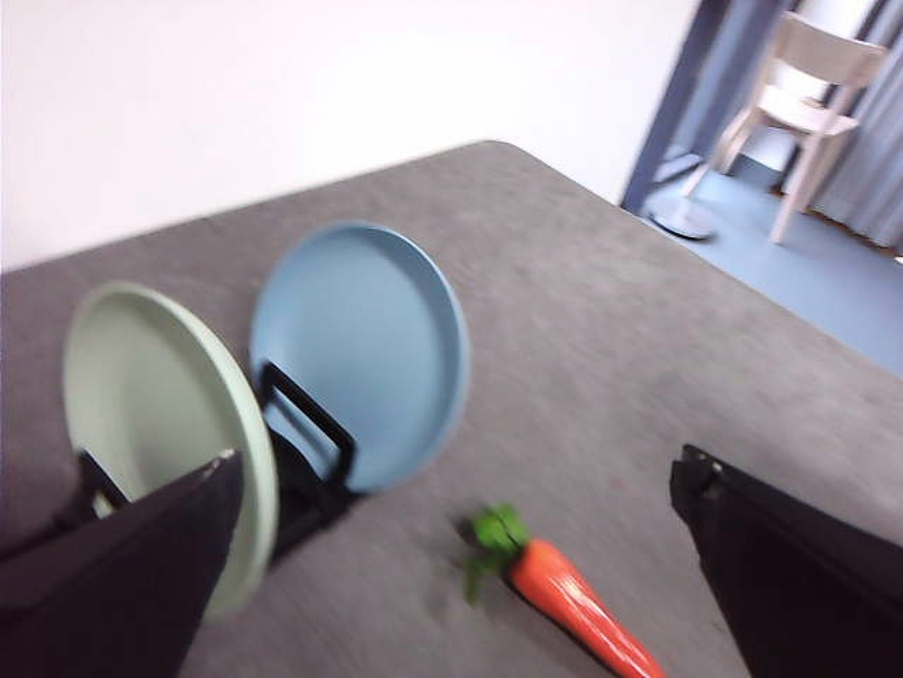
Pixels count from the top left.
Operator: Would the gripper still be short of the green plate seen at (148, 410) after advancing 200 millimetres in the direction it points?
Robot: Yes.
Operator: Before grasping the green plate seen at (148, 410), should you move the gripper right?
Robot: No.
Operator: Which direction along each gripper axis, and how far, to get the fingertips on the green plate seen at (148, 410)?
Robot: 211 millimetres left; 124 millimetres down; 282 millimetres forward.
